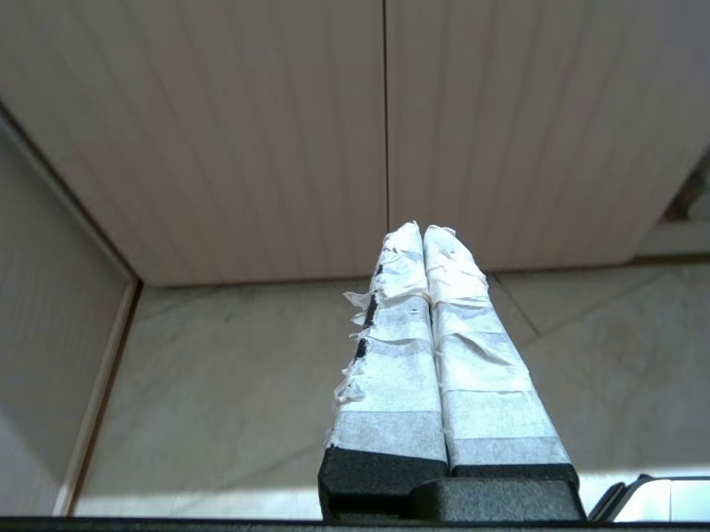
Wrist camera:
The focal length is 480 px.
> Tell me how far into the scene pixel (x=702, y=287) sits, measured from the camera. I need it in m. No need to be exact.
Estimated at 0.84 m.
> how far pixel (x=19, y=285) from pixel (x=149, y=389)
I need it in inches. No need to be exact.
I get 10 in.
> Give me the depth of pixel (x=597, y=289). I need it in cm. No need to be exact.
Its depth is about 85 cm.
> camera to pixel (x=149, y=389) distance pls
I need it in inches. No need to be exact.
The depth is 31 in.
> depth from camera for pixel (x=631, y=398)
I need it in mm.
About 727 mm.
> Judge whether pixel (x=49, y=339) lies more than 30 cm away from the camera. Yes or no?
yes
